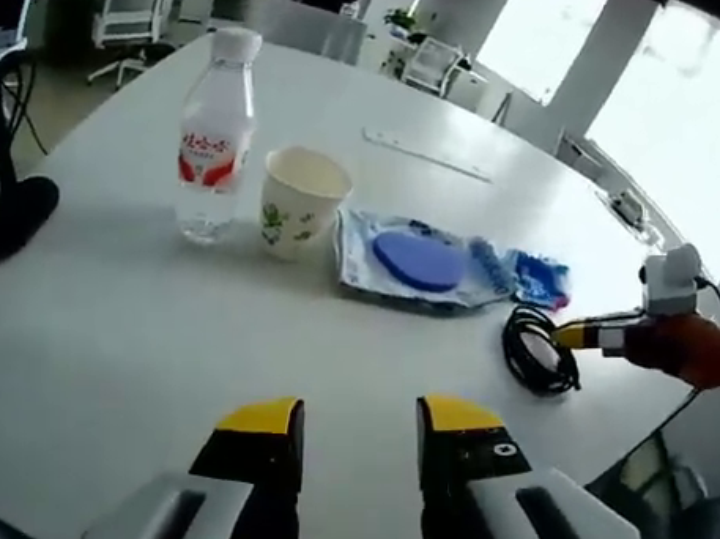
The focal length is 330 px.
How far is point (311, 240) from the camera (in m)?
0.276
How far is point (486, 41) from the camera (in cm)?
358.7
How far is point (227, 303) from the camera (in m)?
0.235
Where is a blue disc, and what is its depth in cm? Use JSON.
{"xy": [423, 263], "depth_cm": 33.9}
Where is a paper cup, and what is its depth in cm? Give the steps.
Position in the image: (293, 170)
Edges: (306, 148), (306, 245)
Span in the image = 245 - 148 = 97 px
Actual span ≈ 8.4 cm
Depth = focal length * actual span / span in the image = 330 * 8.4 / 97 = 28.6 cm
